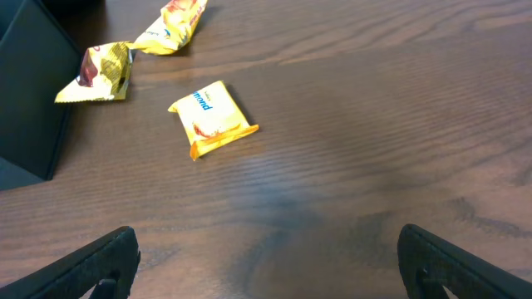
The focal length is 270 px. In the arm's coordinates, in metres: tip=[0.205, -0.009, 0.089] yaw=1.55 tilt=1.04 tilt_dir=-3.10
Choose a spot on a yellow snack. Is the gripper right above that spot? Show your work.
Yellow snack: pixel (100, 83)
Going straight down, the gripper lands at: (279, 288)
Offset right in the image: about -0.167 m
Offset up in the image: about 0.175 m
Image right, in the arm's axes = (cos(yaw), sin(yaw)) = (cos(1.55), sin(1.55)) = (0.021, 1.000)
Image up, in the arm's axes = (-sin(yaw), cos(yaw)) = (-1.000, 0.021)
Move = offset right * image right + offset up * image up = -0.167 * (0.021, 1.000) + 0.175 * (-1.000, 0.021) = (-0.179, -0.163) m
New position = tip + move = (0.205, -0.009) + (-0.179, -0.163) = (0.026, -0.172) m
Distance to move = sqrt((-0.179)^2 + (-0.163)^2) = 0.242 m
Lined up (within 0.02 m)? 0.242 >= 0.02, so no
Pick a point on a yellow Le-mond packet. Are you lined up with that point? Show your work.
Yellow Le-mond packet: pixel (213, 120)
Going straight down, the gripper lands at: (279, 288)
Offset right in the image: about -0.051 m
Offset up in the image: about 0.125 m
Image right, in the arm's axes = (cos(yaw), sin(yaw)) = (cos(1.55), sin(1.55)) = (0.021, 1.000)
Image up, in the arm's axes = (-sin(yaw), cos(yaw)) = (-1.000, 0.021)
Move = offset right * image right + offset up * image up = -0.051 * (0.021, 1.000) + 0.125 * (-1.000, 0.021) = (-0.126, -0.048) m
New position = tip + move = (0.205, -0.009) + (-0.126, -0.048) = (0.079, -0.057) m
Distance to move = sqrt((-0.126)^2 + (-0.048)^2) = 0.135 m
Lined up (within 0.02 m)? 0.135 >= 0.02, so no
